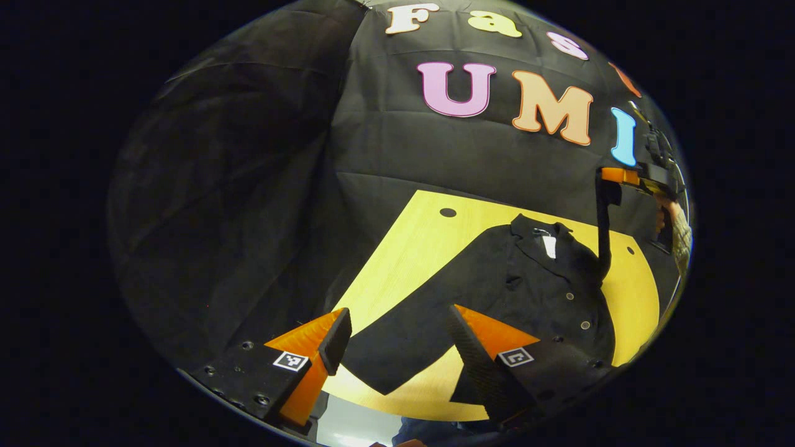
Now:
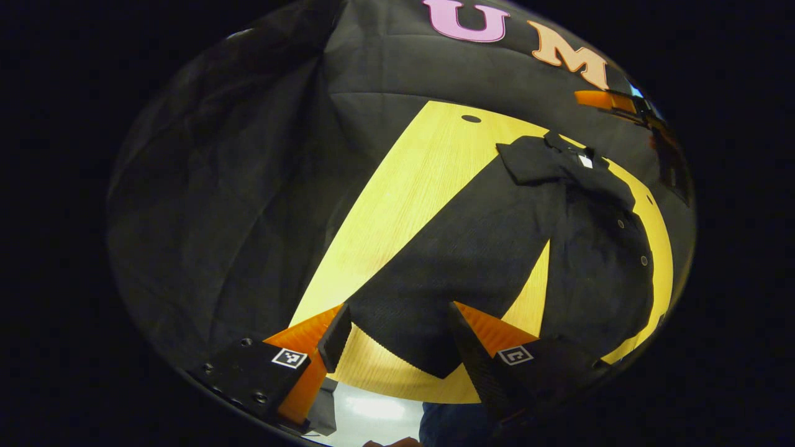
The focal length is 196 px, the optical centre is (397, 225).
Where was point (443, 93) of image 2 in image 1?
[431, 177]
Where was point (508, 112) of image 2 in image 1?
[487, 195]
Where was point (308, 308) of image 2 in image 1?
hidden
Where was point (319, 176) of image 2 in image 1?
[323, 250]
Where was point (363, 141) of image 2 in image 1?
[363, 221]
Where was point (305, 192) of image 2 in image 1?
[311, 264]
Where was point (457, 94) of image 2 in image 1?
[443, 178]
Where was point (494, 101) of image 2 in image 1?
[476, 184]
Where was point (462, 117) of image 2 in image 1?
[441, 210]
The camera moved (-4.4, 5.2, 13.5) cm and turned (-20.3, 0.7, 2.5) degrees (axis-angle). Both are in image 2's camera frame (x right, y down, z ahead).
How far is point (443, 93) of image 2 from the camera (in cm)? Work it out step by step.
Match in image 1: (431, 177)
Lens distortion: too large to triangulate
Estimated depth ≈ 53.3 cm
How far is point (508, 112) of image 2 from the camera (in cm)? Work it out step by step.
Match in image 1: (487, 195)
Lens distortion: too large to triangulate
Estimated depth ≈ 50.7 cm
